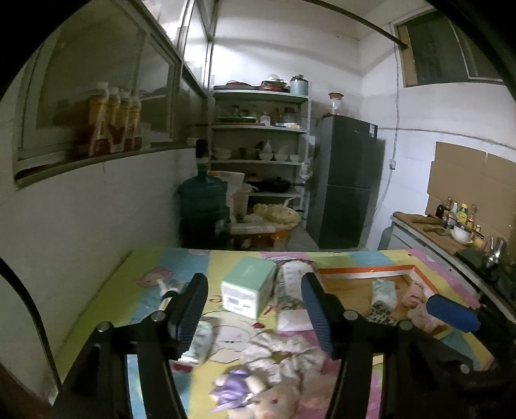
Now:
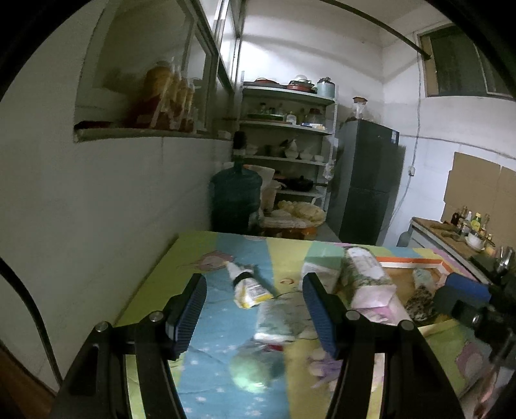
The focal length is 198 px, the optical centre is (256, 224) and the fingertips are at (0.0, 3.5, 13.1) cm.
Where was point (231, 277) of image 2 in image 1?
[160, 295]
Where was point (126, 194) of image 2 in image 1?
[68, 223]
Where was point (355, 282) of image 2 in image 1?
[279, 304]
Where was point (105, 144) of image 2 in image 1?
[43, 185]
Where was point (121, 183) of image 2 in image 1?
[62, 215]
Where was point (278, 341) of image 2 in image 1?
[183, 361]
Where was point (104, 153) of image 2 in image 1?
[43, 193]
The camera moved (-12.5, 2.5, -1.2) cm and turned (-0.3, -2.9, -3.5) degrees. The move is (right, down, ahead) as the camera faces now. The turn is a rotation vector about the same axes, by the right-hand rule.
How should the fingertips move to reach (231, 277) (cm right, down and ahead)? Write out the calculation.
Same point in image 1: (160, 295)
Lens distortion: too large to triangulate
Estimated depth: about 34.5 cm
Right of the camera: about -4.4 cm
Down from the camera: about 9.4 cm
Offset = (right, down, depth) - fingertips = (-4.4, 9.4, 34.5) - (0.0, 3.5, 13.1) = (-4.4, 5.9, 21.4) cm
Between the fingers? no
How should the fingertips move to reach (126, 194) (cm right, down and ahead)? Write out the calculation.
Same point in image 1: (68, 223)
Lens distortion: too large to triangulate
Estimated depth: about 27.2 cm
Right of the camera: about -21.4 cm
Down from the camera: about -4.9 cm
Offset = (right, down, depth) - fingertips = (-21.4, -4.9, 27.2) - (0.0, 3.5, 13.1) = (-21.4, -8.4, 14.1) cm
Between the fingers? no
